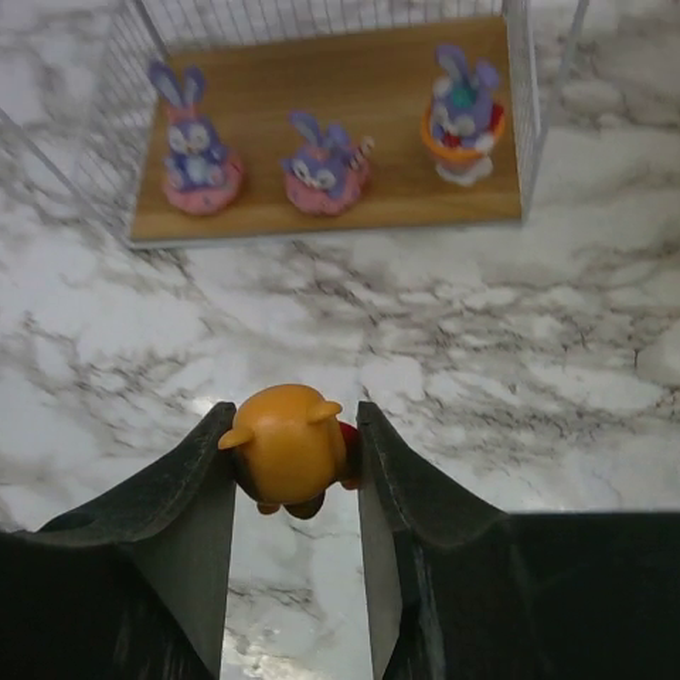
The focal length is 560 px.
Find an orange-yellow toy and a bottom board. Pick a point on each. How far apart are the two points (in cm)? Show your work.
Orange-yellow toy: at (286, 439), depth: about 12.3 cm
Bottom board: at (366, 81), depth: about 43.3 cm
Offset in the image plane: about 23.0 cm
Depth offset = 43.3 - 12.3 = 31.0 cm
Straight-line distance = sqrt(offset in the image plane^2 + depth offset^2) = sqrt(23.0^2 + 31.0^2) = 38.6 cm
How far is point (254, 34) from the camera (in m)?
0.498
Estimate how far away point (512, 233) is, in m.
0.382
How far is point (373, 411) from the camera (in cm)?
13.5
